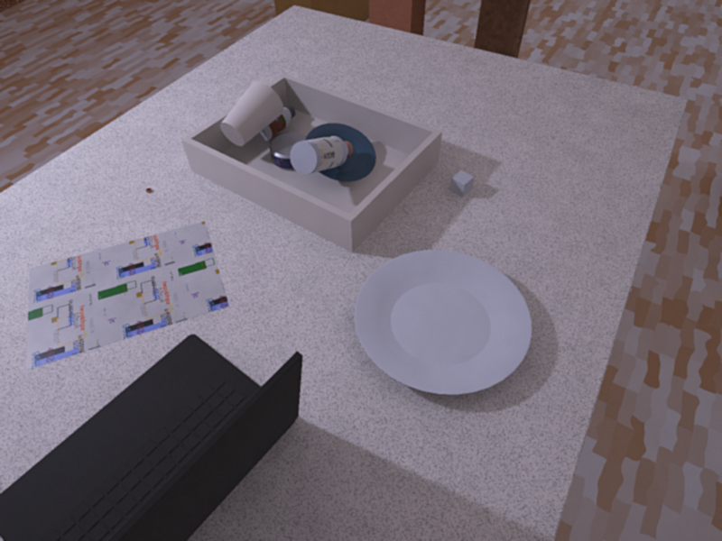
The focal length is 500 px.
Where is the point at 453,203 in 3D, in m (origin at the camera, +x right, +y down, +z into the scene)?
(0.173, -0.126, 0.944)

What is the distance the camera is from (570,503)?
4.537ft

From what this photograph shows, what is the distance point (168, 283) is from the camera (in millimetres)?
828

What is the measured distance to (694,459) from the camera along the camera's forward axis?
145.5 centimetres

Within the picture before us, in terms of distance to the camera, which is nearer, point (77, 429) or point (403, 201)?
point (77, 429)

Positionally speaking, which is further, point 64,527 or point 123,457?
point 123,457

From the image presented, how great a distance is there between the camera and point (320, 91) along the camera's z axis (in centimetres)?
107.1

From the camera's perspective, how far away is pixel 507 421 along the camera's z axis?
0.67m

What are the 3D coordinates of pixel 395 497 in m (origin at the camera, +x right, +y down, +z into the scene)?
(0.042, 0.273, 0.606)

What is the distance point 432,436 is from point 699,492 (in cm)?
119.4

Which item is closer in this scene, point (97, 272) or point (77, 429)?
point (77, 429)

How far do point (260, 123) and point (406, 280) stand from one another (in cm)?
44.0

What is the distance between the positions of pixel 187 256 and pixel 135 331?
15.9 cm

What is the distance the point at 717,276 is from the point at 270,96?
180.7 cm

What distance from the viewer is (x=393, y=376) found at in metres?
0.68

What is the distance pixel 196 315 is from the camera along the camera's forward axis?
30.94 inches

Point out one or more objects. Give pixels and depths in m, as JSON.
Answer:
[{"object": "block", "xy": [461, 183], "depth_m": 0.934}, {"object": "cup", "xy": [252, 114], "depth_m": 0.967}, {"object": "plate", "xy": [442, 322], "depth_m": 0.765}]

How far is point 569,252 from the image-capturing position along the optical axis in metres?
0.86
